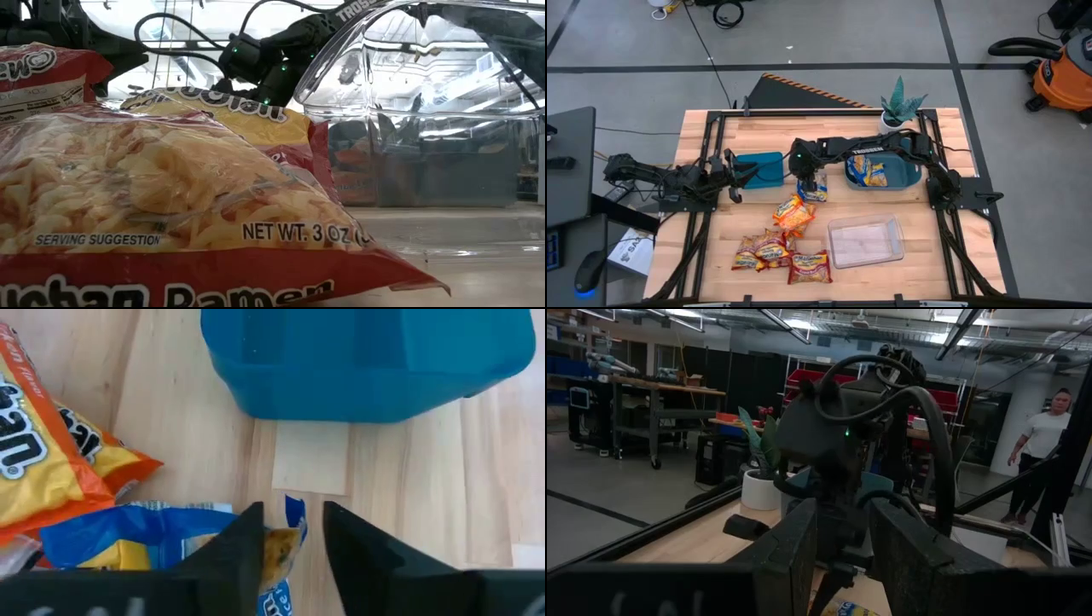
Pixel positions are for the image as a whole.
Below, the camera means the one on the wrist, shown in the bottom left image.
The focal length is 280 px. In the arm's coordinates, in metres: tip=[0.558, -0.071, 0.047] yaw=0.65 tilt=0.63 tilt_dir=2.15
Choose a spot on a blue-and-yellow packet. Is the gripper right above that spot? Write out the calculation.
Blue-and-yellow packet: pixel (162, 535)
Going straight down, the gripper lands at: (285, 519)
Gap right in the image ~ -0.054 m
Gap up in the image ~ -0.010 m
Image right, in the arm's axes = (cos(yaw), sin(yaw)) = (cos(0.65), sin(0.65)) = (0.796, 0.605)
Image up, in the arm's axes = (-sin(yaw), cos(yaw)) = (-0.605, 0.796)
Move = gap right * image right + gap up * image up = -0.054 * (0.796, 0.605) + (-0.010) * (-0.605, 0.796) = (-0.037, -0.041) m
Target = tip + move = (0.558, -0.071) + (-0.037, -0.041) = (0.521, -0.112) m
Distance to move = sqrt((-0.037)**2 + (-0.041)**2) = 0.055 m
Lined up (within 0.02 m)? 0.055 >= 0.02, so no
